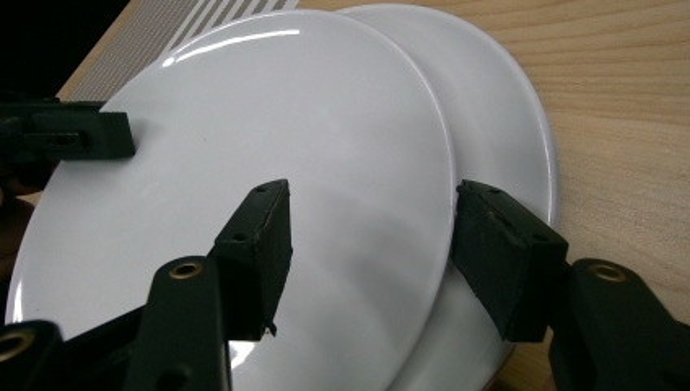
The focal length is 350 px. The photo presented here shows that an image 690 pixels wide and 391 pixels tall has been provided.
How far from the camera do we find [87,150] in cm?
17.7

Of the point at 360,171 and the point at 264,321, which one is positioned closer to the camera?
the point at 264,321

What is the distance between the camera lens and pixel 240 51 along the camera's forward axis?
200 mm

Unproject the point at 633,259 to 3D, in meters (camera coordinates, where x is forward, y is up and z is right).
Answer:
(0.101, -0.018, 0.084)

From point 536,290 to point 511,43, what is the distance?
0.123 metres

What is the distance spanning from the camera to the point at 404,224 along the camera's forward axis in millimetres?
116

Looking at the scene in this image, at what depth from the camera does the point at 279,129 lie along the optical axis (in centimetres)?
18.4

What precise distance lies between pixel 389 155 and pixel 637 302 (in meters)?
0.090

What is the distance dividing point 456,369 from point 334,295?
1.78 inches

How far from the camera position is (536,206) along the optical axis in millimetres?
96

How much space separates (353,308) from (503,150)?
0.217 ft

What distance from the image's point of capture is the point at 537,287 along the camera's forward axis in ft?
0.235

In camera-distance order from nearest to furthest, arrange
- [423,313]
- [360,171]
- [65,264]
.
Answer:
[423,313], [360,171], [65,264]

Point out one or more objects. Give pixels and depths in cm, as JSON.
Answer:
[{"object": "top plate", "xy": [285, 123], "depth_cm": 18.3}]

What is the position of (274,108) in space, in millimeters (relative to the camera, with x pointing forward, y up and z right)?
(188, 47, -37)

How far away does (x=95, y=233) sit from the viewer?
0.599 ft

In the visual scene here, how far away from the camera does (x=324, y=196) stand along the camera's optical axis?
152mm

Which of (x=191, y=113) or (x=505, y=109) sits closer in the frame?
(x=505, y=109)
